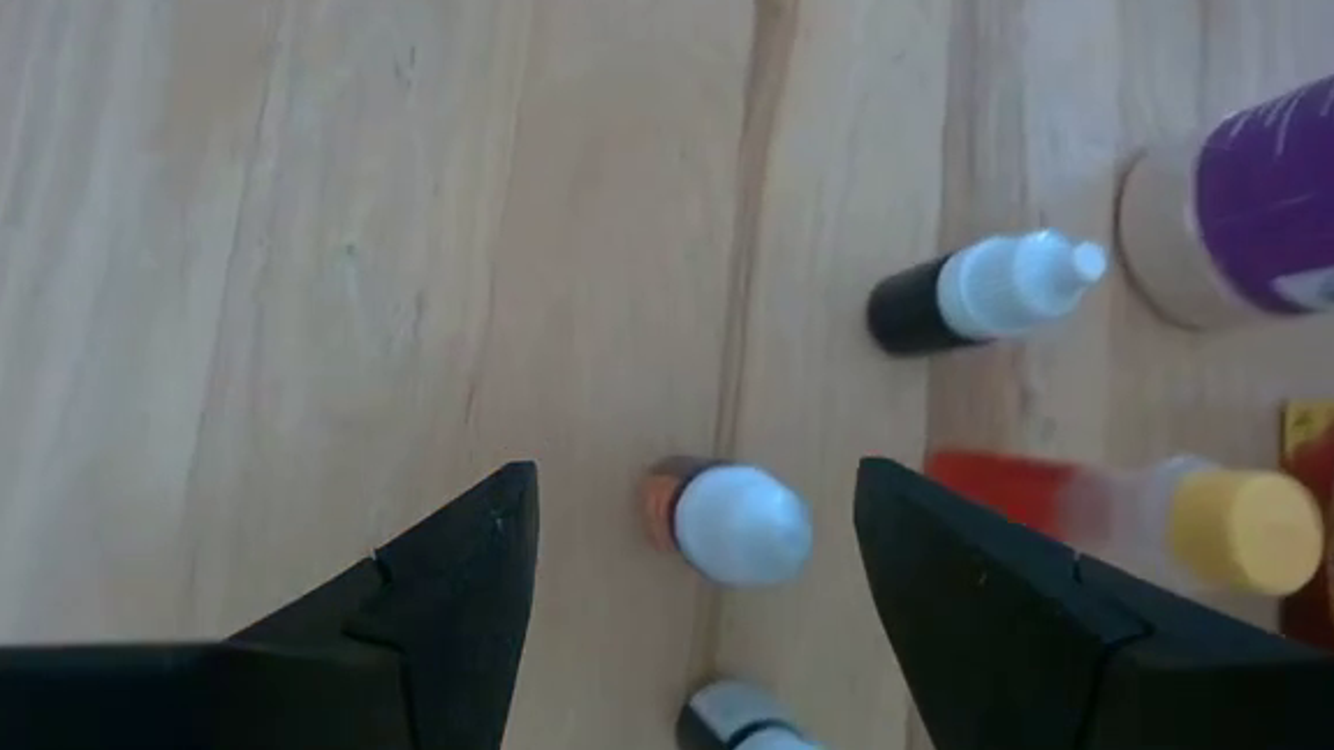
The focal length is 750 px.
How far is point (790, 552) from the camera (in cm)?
10.3
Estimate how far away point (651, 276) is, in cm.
15.0
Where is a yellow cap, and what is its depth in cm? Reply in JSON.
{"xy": [1175, 517], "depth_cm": 10.3}
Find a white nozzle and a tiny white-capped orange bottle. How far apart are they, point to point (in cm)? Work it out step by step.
White nozzle: pixel (985, 297), depth: about 12.7 cm
Tiny white-capped orange bottle: pixel (735, 524), depth: about 10.8 cm
Difference in the image plane: about 5.7 cm
Depth difference = 12.7 - 10.8 = 1.9 cm
Straight-line distance = sqrt(difference in the image plane^2 + depth difference^2) = sqrt(5.7^2 + 1.9^2) = 6.0 cm
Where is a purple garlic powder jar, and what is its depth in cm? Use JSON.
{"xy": [1244, 223], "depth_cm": 14.7}
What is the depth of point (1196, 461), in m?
0.108
